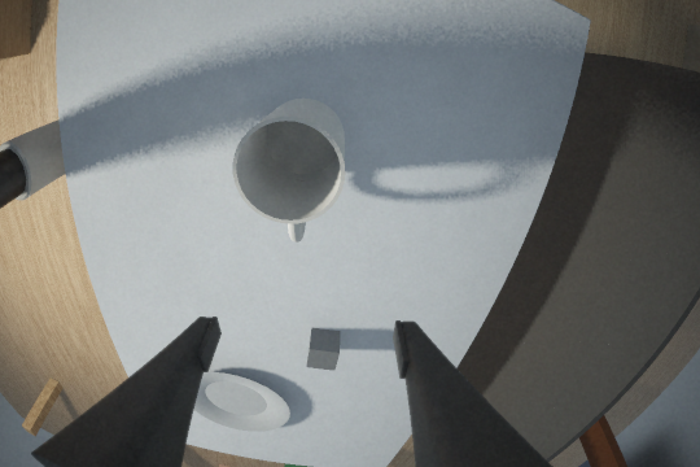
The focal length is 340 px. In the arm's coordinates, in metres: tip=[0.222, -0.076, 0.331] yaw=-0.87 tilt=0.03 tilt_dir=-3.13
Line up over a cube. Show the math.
Cube: at (323, 349)
Where the gripper would land: (329, 146)
Gap right in the picture ≈ -0.007 m
Gap up in the picture ≈ -0.248 m
Picture right, in the arm's axes = (cos(yaw), sin(yaw)) = (cos(-0.87), sin(-0.87)) = (0.645, -0.764)
Picture up, in the arm's axes = (-sin(yaw), cos(yaw)) = (0.764, 0.645)
Move = gap right × picture right + gap up × picture up = -0.007 × (0.645, -0.764) + (-0.248) × (0.764, 0.645) = (-0.194, -0.155) m
New position = tip + move = (0.222, -0.076) + (-0.194, -0.155) = (0.028, -0.231) m
Length of the move = √((-0.194)² + (-0.155)²) = 0.248 m
Lined up to begin with (within 0.02 m)? 0.248 ≥ 0.02, so no
